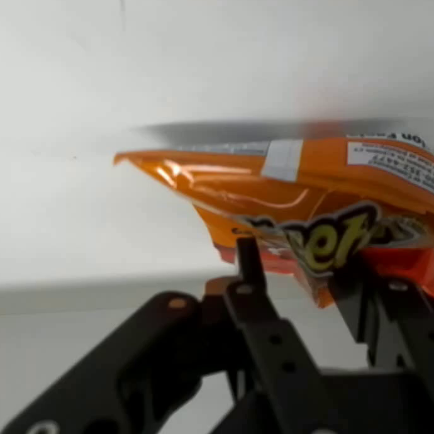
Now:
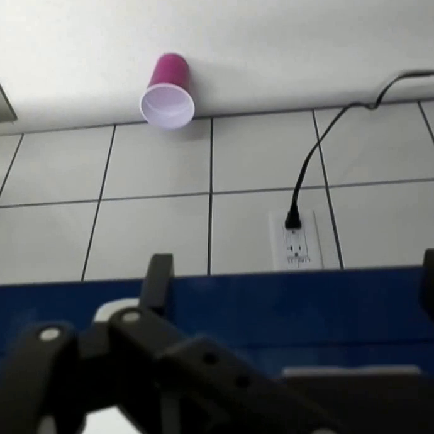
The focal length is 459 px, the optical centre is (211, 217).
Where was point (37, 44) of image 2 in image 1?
out of view
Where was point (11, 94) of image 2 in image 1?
out of view
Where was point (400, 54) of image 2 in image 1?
out of view
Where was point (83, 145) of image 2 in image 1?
out of view
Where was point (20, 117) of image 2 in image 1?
out of view
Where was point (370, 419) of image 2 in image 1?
on the gripper
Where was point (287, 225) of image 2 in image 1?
out of view
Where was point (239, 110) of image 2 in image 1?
out of view
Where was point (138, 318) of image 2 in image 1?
on the gripper
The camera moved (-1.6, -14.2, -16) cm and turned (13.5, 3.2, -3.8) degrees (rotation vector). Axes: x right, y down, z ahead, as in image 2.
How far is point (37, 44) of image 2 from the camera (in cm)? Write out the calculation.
Match in image 1: out of view, so can't triangulate
Depth ≈ 81.4 cm
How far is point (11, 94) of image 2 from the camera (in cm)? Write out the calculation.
Match in image 1: out of view, so can't triangulate
Depth ≈ 89.6 cm
